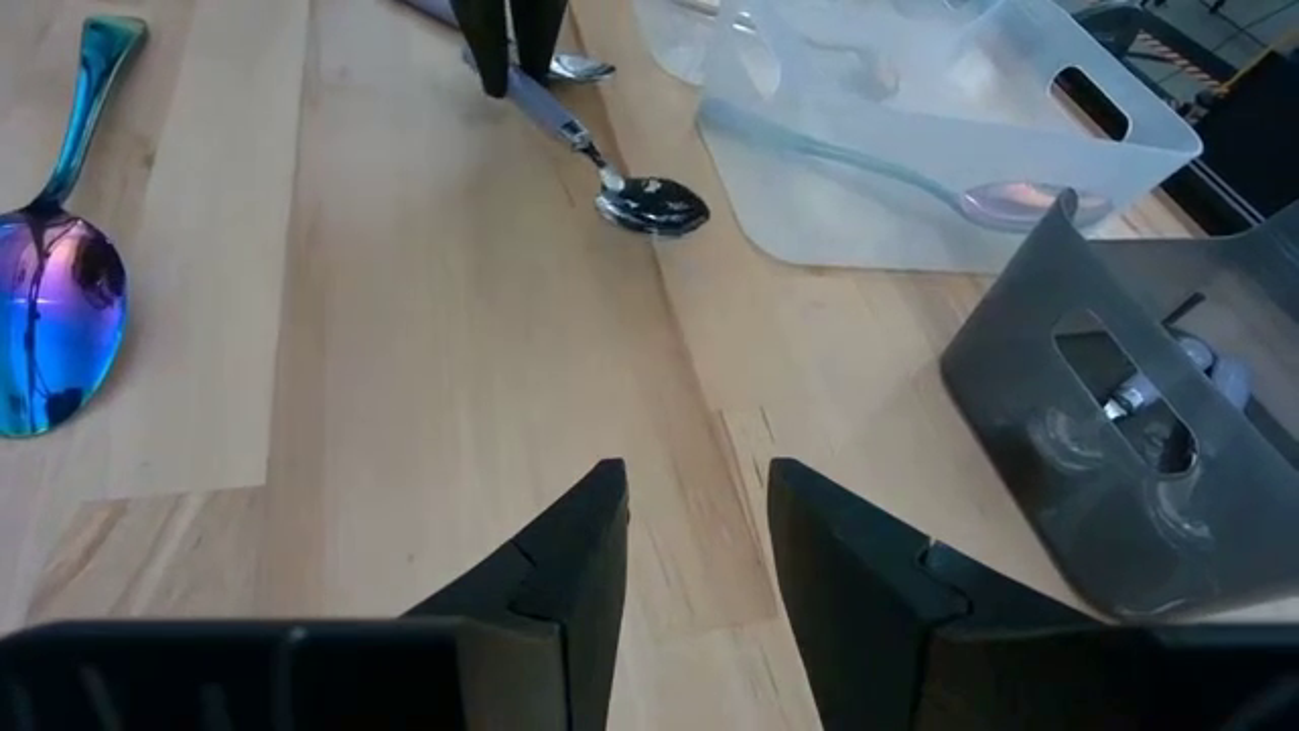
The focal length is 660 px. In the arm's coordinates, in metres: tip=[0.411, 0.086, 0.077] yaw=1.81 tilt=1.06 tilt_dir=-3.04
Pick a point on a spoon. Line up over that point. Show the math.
Spoon: pixel (61, 262)
Going straight down, the gripper lands at: (606, 643)
Offset right in the image ≈ -0.169 m
Offset up in the image ≈ 0.089 m
Image right, in the arm's axes = (cos(yaw), sin(yaw)) = (cos(1.81), sin(1.81)) = (-0.237, 0.972)
Image up, in the arm's axes = (-sin(yaw), cos(yaw)) = (-0.972, -0.237)
Move = offset right × image right + offset up × image up = -0.169 × (-0.237, 0.972) + 0.089 × (-0.972, -0.237) = (-0.046, -0.185) m
New position = tip + move = (0.411, 0.086) + (-0.046, -0.185) = (0.365, -0.099) m
Distance to move = √((-0.046)² + (-0.185)²) = 0.191 m
Lined up before moving (within 0.02 m)? 0.191 ≥ 0.02, so no
